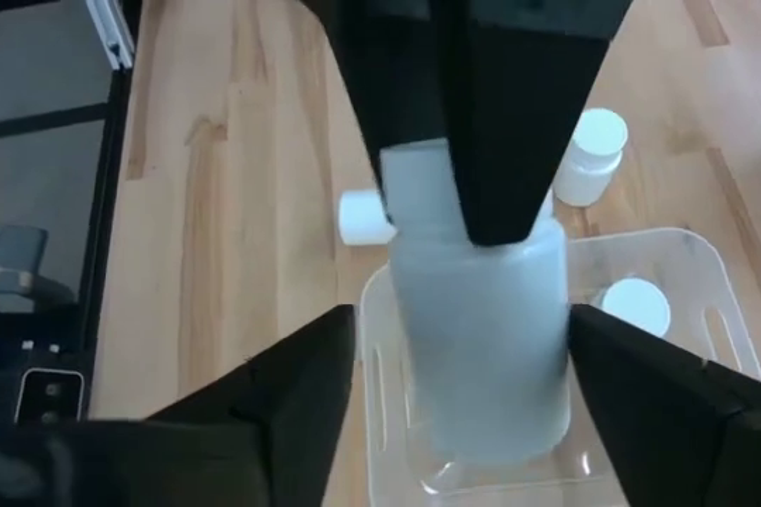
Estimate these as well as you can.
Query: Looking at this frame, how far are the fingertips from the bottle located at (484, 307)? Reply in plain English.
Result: The bottle located at (484, 307) is located 3.2 cm from the end effector's fingertips.
